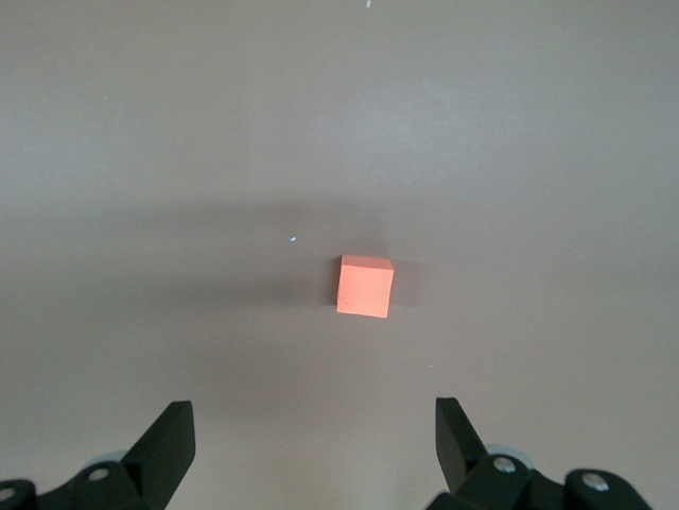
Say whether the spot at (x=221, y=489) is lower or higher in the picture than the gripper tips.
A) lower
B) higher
A
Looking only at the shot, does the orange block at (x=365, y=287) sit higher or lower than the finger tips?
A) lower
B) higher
B
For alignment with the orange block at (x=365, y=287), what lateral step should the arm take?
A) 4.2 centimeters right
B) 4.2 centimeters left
A
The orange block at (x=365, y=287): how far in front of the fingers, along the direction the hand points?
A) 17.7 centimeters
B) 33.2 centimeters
B
